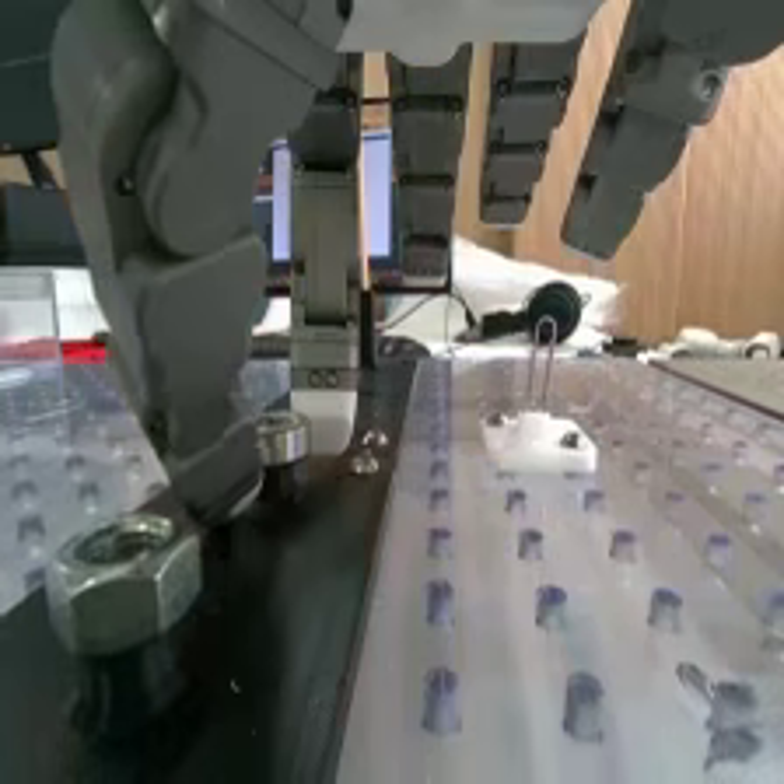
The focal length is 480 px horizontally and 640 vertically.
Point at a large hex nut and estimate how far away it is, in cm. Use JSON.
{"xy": [113, 589], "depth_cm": 6.5}
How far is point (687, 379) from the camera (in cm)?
32.3
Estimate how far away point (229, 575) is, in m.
0.101
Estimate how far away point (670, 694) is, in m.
0.082
